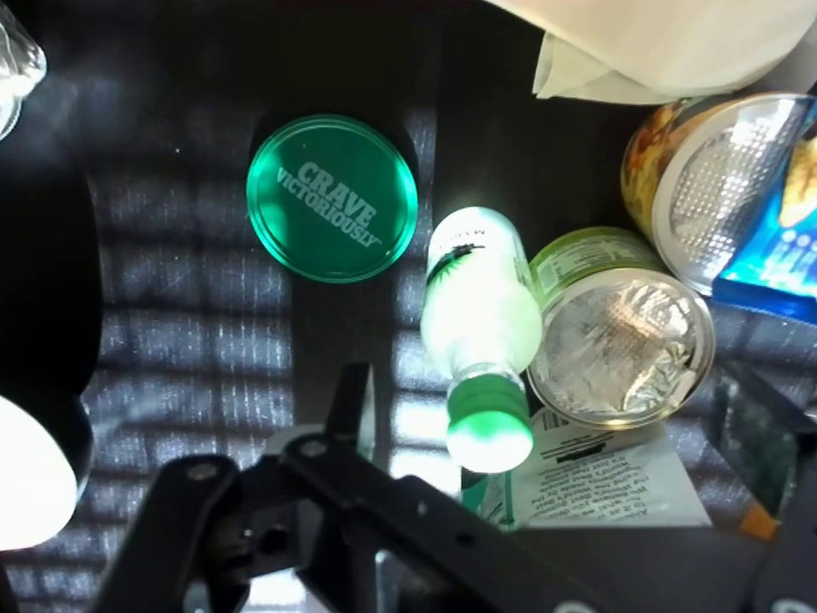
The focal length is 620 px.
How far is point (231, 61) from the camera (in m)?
0.30
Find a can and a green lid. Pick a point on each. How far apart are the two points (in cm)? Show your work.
Can: at (621, 364), depth ≈ 28.9 cm
Green lid: at (330, 190), depth ≈ 31.6 cm
Gap in the image plane ≈ 16.3 cm
Depth gap = 31.6 - 28.9 = 2.7 cm
Total distance = √(gap in the image plane² + depth gap²) = √(16.3² + 2.7²) = 16.5 cm
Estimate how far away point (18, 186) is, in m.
0.33
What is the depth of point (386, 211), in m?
0.32
